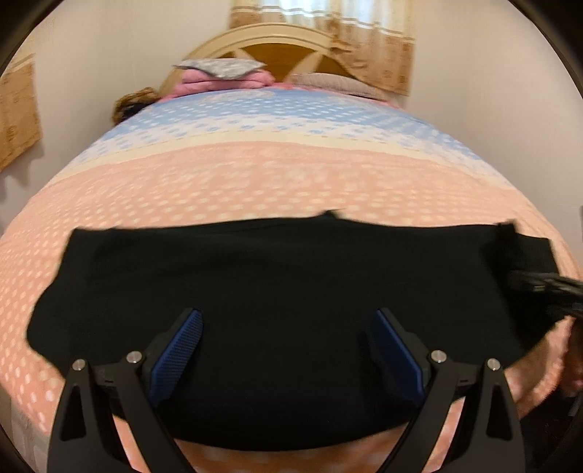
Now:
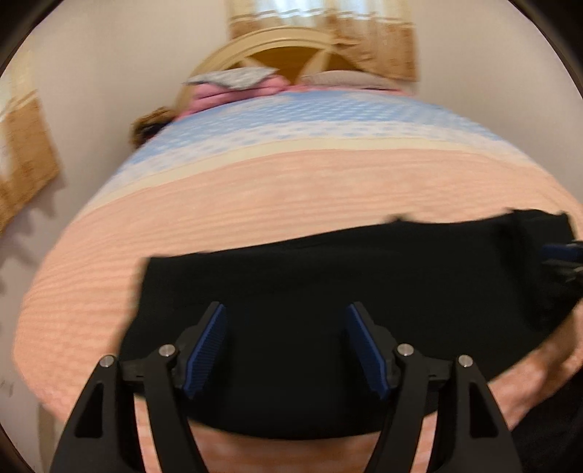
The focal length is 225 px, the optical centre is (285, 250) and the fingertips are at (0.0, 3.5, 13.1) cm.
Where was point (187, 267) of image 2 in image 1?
[107, 239]
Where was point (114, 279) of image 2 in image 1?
[52, 249]
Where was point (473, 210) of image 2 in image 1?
[432, 218]
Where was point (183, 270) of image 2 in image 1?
[104, 241]
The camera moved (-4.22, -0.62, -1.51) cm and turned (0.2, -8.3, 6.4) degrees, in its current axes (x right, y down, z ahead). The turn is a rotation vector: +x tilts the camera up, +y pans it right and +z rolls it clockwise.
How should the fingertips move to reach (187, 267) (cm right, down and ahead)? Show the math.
Match in image 1: (107, 239)
Lens distortion: too large to triangulate
Depth ≈ 17.9 cm
Right of the camera ≈ -8.4 cm
Down from the camera ≈ 1.5 cm
Offset = (right, down, depth) - fingertips = (-8.4, 1.5, 17.9) - (0.0, 3.5, 13.1) = (-8.4, -2.0, 4.8) cm
Would the fingertips close on that exact spot? no
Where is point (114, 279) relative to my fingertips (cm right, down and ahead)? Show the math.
Match in image 1: (52, 249)
Lens distortion: too large to triangulate
Depth ≈ 21.0 cm
Right of the camera ≈ -20.5 cm
Down from the camera ≈ 3.5 cm
Offset = (right, down, depth) - fingertips = (-20.5, 3.5, 21.0) - (0.0, 3.5, 13.1) = (-20.5, 0.0, 7.9) cm
Would the fingertips close on that exact spot? no
